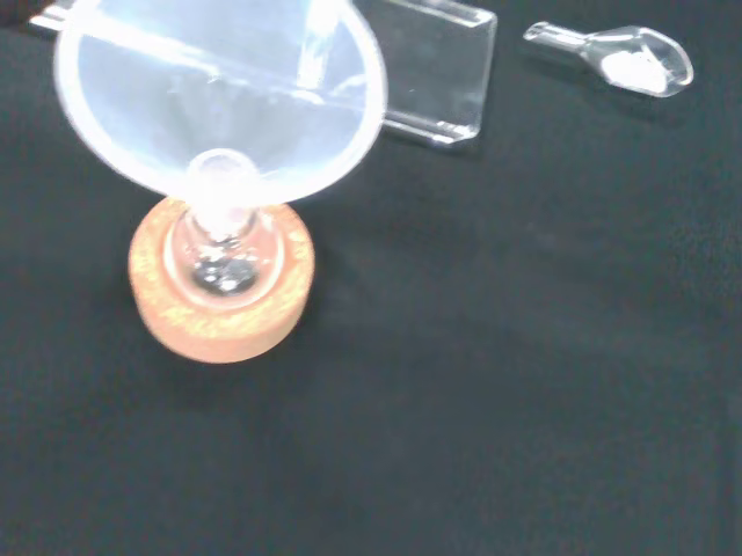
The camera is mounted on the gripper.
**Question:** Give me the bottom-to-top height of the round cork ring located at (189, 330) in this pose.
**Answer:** 2.9 cm

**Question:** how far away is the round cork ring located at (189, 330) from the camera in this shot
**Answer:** 29.6 cm

